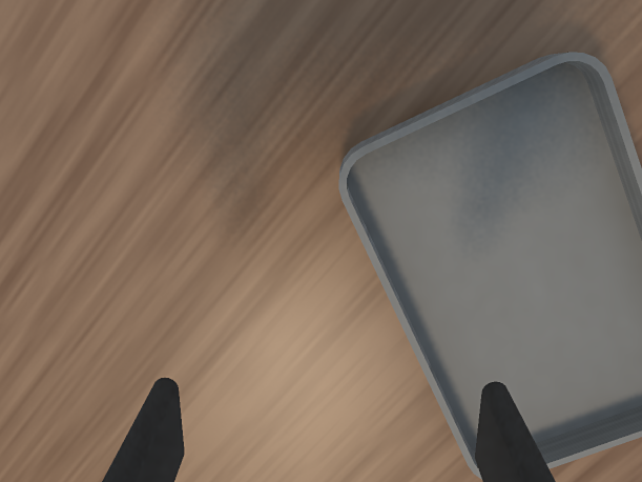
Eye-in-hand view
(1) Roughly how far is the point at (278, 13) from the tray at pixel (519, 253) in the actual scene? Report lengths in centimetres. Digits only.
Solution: 10.7
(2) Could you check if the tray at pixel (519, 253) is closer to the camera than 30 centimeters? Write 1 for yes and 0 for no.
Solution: 1
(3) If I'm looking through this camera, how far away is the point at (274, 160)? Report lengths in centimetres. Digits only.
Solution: 17.8
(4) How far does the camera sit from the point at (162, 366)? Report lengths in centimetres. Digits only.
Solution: 20.1
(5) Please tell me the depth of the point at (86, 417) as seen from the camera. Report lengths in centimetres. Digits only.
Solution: 20.9
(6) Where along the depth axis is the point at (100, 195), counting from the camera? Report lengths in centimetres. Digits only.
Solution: 18.4
